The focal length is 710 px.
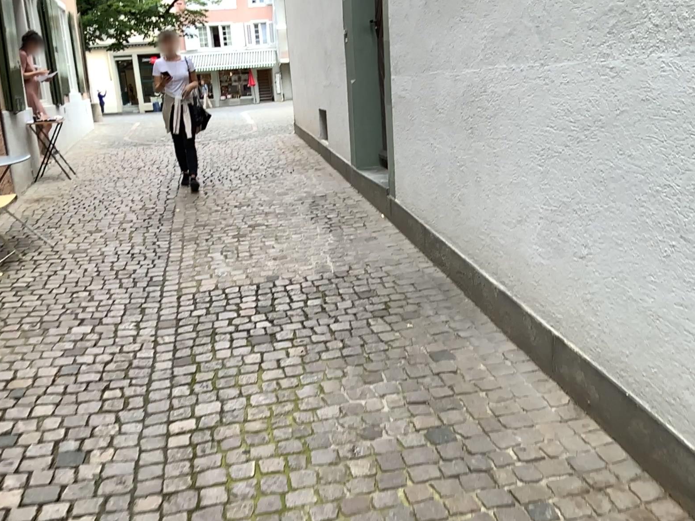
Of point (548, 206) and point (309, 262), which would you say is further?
point (309, 262)

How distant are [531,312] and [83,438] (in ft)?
6.06

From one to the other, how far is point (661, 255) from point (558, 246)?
0.64 metres

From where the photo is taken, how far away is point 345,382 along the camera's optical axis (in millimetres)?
2936

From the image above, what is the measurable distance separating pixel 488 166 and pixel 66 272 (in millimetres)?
2938

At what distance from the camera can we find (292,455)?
8.00 ft

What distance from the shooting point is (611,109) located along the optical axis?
2220 millimetres

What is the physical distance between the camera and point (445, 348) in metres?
3.16

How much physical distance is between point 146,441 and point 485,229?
183cm

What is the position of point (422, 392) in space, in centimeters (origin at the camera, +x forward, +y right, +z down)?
(279, 29, 52)

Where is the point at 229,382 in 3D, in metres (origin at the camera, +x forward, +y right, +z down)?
(3.03, -0.51, 0.52)

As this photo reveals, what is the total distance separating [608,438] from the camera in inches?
93.5

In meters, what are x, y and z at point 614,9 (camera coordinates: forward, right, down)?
(2.16, 0.80, -0.75)

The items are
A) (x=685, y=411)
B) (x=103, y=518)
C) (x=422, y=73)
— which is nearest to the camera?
(x=685, y=411)

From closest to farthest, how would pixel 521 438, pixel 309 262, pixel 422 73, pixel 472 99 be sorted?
pixel 521 438, pixel 472 99, pixel 422 73, pixel 309 262

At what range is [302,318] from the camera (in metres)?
3.66

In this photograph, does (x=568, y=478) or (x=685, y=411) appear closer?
(x=685, y=411)

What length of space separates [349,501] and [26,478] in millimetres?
1136

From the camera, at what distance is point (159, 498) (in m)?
2.26

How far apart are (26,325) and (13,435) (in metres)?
1.22

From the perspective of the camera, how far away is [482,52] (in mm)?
3235

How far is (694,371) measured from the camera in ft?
6.33

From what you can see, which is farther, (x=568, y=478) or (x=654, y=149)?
(x=568, y=478)
